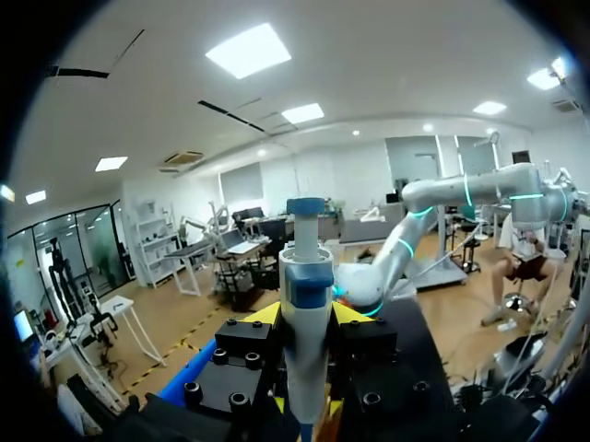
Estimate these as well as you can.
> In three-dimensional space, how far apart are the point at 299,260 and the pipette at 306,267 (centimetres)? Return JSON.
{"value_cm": 0.6}
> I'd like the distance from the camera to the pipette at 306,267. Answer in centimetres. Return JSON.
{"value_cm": 8.4}
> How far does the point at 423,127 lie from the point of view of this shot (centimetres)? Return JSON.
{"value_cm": 354.7}
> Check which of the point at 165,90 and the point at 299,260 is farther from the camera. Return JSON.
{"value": "point at 165,90"}
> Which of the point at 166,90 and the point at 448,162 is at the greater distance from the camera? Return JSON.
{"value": "point at 448,162"}
